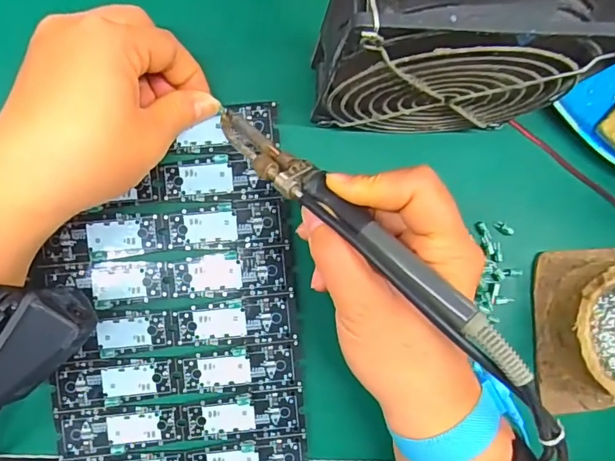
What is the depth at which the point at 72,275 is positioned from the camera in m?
0.27

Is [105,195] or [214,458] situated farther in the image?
[214,458]

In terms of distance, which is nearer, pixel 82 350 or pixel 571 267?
pixel 82 350

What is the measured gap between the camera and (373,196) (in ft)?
0.73

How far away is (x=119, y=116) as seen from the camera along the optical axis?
219 mm

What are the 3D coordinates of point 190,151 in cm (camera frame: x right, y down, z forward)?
(-7.1, -4.6, 28.2)

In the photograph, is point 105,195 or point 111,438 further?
point 111,438

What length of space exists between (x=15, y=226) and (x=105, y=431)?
13.8cm

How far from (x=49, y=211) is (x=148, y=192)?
0.236 ft

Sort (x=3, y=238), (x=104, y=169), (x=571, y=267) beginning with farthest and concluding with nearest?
1. (x=571, y=267)
2. (x=104, y=169)
3. (x=3, y=238)

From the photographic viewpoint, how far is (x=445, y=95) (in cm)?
24.3

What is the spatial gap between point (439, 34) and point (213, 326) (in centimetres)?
18.9

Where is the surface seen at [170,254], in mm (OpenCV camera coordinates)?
(-83, 15, 274)

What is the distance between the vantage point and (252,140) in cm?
26.8

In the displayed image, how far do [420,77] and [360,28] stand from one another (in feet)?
0.14

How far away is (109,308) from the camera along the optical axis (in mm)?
267

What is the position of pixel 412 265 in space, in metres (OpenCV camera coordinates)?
(0.047, 0.017, 0.216)

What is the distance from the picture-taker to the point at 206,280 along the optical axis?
10.85 inches

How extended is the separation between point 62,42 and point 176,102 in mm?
66

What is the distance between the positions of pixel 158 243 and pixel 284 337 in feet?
0.31

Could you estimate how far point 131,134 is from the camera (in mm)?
227

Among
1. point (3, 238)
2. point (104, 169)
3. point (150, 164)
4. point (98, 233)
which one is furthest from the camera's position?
point (98, 233)

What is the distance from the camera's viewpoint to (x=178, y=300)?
0.27 meters
